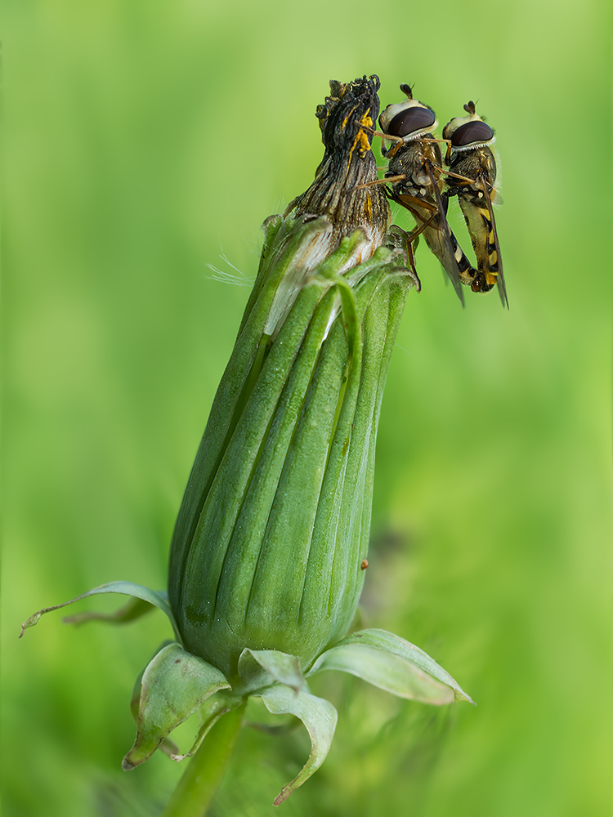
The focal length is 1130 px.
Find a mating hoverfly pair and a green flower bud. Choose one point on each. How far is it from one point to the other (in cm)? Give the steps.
Mating hoverfly pair: pixel (442, 185), depth ≈ 4.9 cm
Green flower bud: pixel (290, 477), depth ≈ 4.2 cm
Gap across the image ≈ 1.4 cm
Depth gap = 4.9 − 4.2 = 0.7 cm
Total distance = √(gap across the image² + depth gap²) = √(1.4² + 0.7²) = 1.6 cm
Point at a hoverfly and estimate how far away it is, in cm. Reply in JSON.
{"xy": [422, 181], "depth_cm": 4.8}
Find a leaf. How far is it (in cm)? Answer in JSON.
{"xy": [391, 667], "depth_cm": 4.4}
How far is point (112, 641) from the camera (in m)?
0.059
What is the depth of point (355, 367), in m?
0.041
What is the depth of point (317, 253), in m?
0.042
